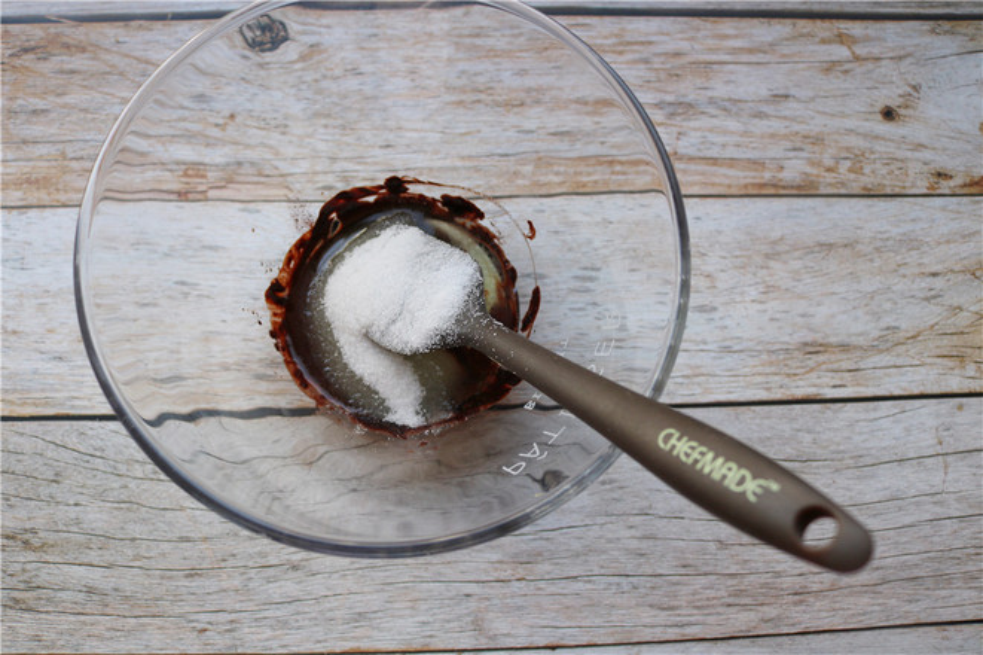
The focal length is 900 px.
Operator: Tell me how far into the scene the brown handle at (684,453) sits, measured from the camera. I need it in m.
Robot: Approx. 0.301 metres
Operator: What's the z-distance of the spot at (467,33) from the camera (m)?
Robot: Approx. 0.449 metres
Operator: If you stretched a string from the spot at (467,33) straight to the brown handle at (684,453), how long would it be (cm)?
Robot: Approx. 25.2 centimetres
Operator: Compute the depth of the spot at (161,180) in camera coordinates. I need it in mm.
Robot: Approx. 436 millimetres
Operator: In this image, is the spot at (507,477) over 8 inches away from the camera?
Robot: Yes
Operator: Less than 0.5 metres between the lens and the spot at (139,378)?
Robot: Yes
